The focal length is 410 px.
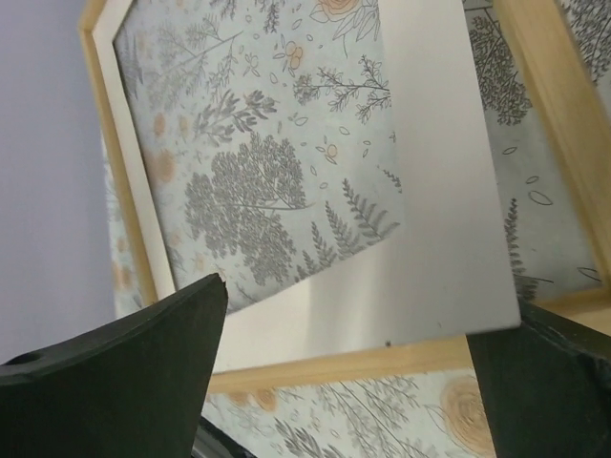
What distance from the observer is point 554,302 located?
158 millimetres

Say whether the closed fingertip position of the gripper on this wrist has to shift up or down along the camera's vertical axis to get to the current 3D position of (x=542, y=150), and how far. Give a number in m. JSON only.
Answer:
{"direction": "up", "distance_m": 0.052}

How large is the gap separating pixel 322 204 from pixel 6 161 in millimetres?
426

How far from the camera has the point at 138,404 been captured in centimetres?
9.1

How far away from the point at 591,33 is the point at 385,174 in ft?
0.345

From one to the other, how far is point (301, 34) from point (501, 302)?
0.678 ft

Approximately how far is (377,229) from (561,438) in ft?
0.501

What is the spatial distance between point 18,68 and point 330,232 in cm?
45.3

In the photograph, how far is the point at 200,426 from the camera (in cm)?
39.6

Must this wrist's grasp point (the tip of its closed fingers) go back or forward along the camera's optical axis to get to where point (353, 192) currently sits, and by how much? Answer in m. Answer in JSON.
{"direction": "forward", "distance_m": 0.083}

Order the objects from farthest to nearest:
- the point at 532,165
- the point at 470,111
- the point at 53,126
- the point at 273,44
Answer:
the point at 53,126 → the point at 273,44 → the point at 532,165 → the point at 470,111

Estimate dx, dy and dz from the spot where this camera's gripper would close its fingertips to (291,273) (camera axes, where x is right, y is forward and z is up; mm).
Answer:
(-22, 130, -10)

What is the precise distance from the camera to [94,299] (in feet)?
1.865

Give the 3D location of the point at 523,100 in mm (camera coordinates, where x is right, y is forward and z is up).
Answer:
(89, 160, 52)

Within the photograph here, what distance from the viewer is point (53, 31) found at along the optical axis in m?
0.509

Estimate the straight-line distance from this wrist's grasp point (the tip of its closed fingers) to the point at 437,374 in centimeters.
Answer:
9.4

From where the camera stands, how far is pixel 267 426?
318 millimetres

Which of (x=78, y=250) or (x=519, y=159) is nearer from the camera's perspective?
(x=519, y=159)

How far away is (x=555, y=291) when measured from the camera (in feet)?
0.519

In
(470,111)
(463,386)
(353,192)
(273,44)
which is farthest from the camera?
(273,44)

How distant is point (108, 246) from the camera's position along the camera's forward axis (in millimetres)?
574

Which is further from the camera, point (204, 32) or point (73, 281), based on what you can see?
point (73, 281)

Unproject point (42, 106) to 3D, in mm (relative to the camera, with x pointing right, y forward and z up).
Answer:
(-305, 510, 143)

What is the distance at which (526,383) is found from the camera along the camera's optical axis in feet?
0.298

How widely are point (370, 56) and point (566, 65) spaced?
10.1 cm

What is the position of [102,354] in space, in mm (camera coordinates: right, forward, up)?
(-39, 83, -24)

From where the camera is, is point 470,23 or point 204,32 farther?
point 204,32
